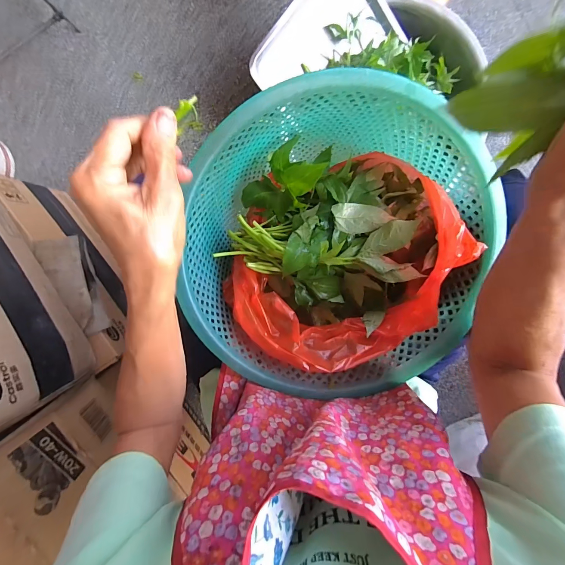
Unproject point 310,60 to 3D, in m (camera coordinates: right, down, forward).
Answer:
(0.053, -0.442, 0.603)

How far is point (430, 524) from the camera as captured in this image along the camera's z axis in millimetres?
206

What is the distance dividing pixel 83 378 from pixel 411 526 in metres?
0.504

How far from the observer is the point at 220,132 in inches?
11.34

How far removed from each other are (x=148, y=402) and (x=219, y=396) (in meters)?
0.107

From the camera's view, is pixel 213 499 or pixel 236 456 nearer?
pixel 213 499

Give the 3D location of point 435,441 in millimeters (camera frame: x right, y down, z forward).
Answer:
(129, 135, 278)

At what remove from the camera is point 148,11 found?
0.674 m

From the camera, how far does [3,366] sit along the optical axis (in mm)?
347

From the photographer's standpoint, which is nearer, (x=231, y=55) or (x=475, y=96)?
(x=475, y=96)

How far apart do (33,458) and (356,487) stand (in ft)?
1.361

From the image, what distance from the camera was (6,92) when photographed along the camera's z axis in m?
0.685

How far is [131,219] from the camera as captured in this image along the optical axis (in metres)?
0.194

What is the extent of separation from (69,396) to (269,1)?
89.5cm

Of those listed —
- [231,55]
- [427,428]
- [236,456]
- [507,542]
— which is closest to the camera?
[507,542]

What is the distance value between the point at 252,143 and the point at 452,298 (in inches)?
11.68

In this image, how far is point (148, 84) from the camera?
2.299 ft

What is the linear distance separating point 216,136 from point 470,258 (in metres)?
0.279

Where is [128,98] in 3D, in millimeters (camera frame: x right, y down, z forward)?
(-367, -438, 702)

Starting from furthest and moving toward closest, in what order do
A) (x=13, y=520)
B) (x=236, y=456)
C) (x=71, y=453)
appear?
(x=71, y=453), (x=13, y=520), (x=236, y=456)

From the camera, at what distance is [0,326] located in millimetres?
365

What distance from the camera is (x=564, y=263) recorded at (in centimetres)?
21.8

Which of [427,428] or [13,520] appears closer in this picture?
[427,428]
